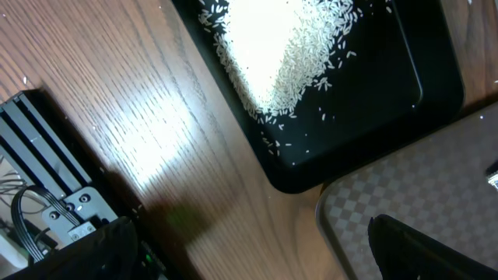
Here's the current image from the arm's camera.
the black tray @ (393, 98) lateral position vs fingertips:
0.143 m to the right
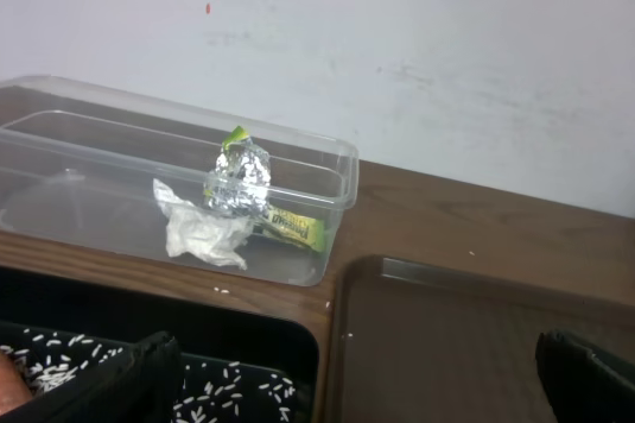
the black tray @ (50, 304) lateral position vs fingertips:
0.201 m to the left
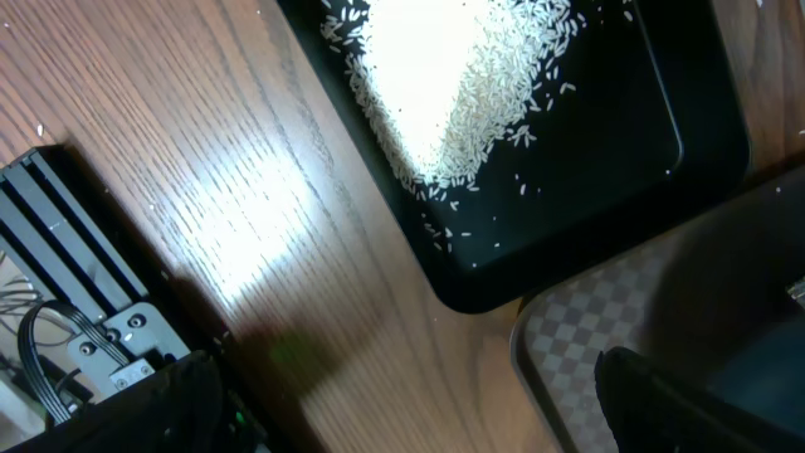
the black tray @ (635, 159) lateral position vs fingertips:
0.143 m to the right
